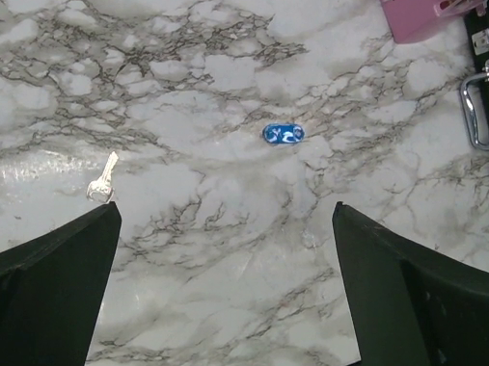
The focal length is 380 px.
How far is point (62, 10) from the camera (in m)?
0.37
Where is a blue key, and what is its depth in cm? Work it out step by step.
Pixel: (276, 134)
Edges: (262, 133), (304, 133)
Size in the image = 304 − 262 = 42 px
Physical size ≈ 5.0 cm
Depth = focal length × physical size / size in the image = 380 × 5.0 / 42 = 45.2 cm
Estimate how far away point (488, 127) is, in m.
0.52
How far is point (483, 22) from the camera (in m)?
0.49
